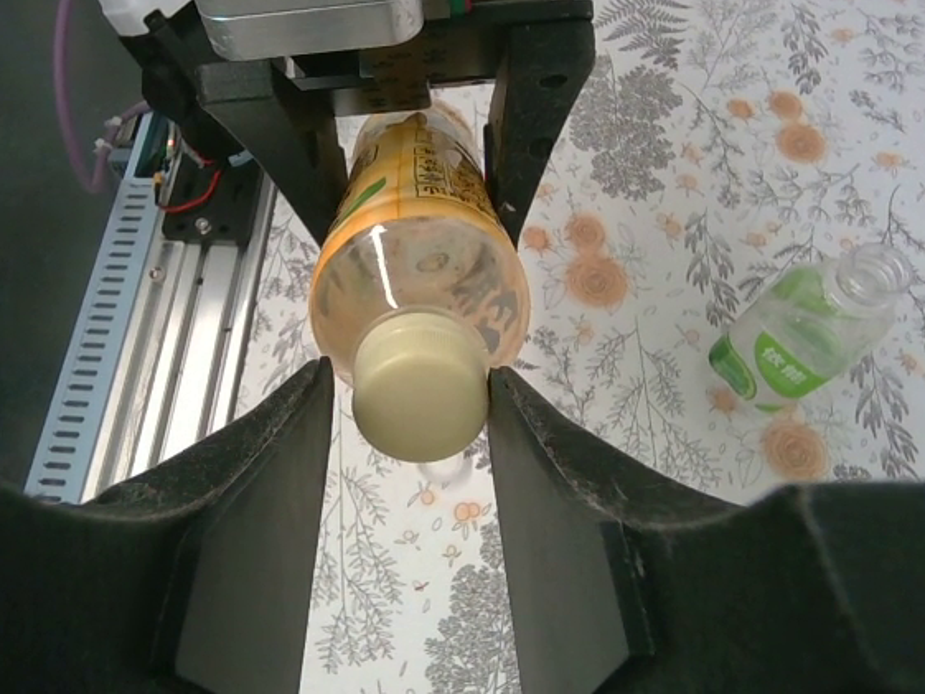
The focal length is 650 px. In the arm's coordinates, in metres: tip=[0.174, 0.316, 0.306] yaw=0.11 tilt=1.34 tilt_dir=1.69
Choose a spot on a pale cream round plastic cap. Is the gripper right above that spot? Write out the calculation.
Pale cream round plastic cap: at (421, 365)
Where the gripper would land: (407, 379)
Gap right in the image: about 0.003 m
Gap up in the image: about 0.000 m
Image right, in the arm's axes = (cos(yaw), sin(yaw)) = (cos(0.11), sin(0.11)) = (0.994, 0.110)
Image up, in the arm's axes = (-sin(yaw), cos(yaw)) = (-0.110, 0.994)
Move = gap right * image right + gap up * image up = 0.003 * (0.994, 0.110) + 0.000 * (-0.110, 0.994) = (0.003, 0.000) m
Target = tip + move = (0.174, 0.316) + (0.003, 0.000) = (0.177, 0.316) m
Length of the move = sqrt(0.003^2 + 0.000^2) = 0.003 m
Lined up (within 0.02 m)? 0.003 < 0.02, so yes
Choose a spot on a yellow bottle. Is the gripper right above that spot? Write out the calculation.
Yellow bottle: at (417, 294)
Where the gripper would land: (407, 379)
Gap right in the image: about 0.003 m
Gap up in the image: about 0.023 m
Image right, in the arm's axes = (cos(yaw), sin(yaw)) = (cos(0.11), sin(0.11)) = (0.994, 0.110)
Image up, in the arm's axes = (-sin(yaw), cos(yaw)) = (-0.110, 0.994)
Move = gap right * image right + gap up * image up = 0.003 * (0.994, 0.110) + 0.023 * (-0.110, 0.994) = (0.000, 0.023) m
Target = tip + move = (0.174, 0.316) + (0.000, 0.023) = (0.174, 0.339) m
Length of the move = sqrt(0.000^2 + 0.023^2) = 0.023 m
Lined up (within 0.02 m)? 0.023 >= 0.02, so no
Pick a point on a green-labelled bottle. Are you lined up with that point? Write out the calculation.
Green-labelled bottle: at (820, 318)
Where the gripper would land: (407, 379)
Gap right in the image: about 0.206 m
Gap up in the image: about 0.090 m
Image right, in the arm's axes = (cos(yaw), sin(yaw)) = (cos(0.11), sin(0.11)) = (0.994, 0.110)
Image up, in the arm's axes = (-sin(yaw), cos(yaw)) = (-0.110, 0.994)
Move = gap right * image right + gap up * image up = 0.206 * (0.994, 0.110) + 0.090 * (-0.110, 0.994) = (0.195, 0.112) m
Target = tip + move = (0.174, 0.316) + (0.195, 0.112) = (0.369, 0.428) m
Length of the move = sqrt(0.195^2 + 0.112^2) = 0.225 m
Lined up (within 0.02 m)? 0.225 >= 0.02, so no
